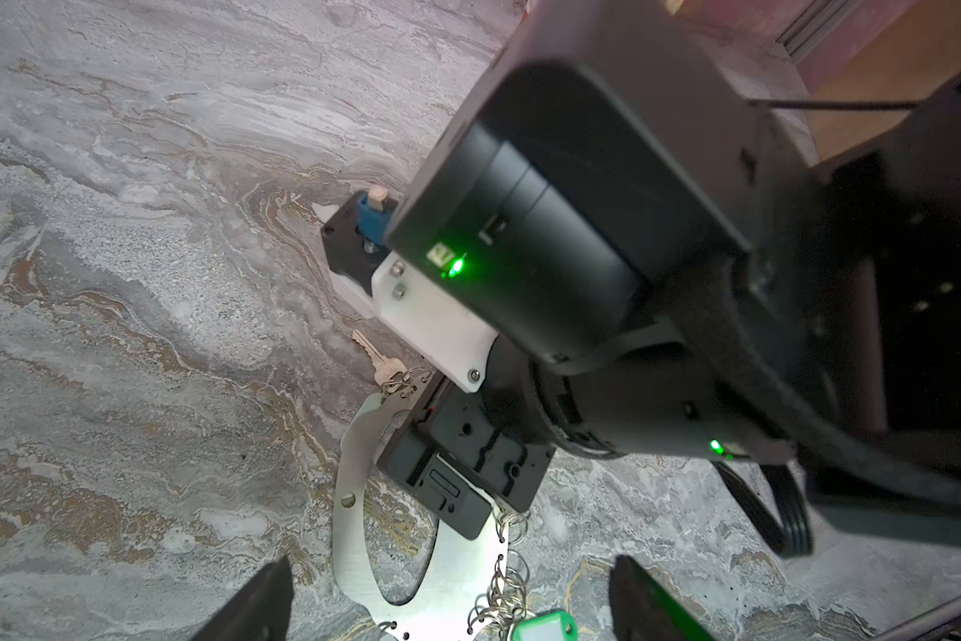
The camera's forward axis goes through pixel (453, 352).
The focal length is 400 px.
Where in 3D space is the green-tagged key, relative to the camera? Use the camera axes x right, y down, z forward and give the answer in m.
(0.063, 0.180, 0.268)
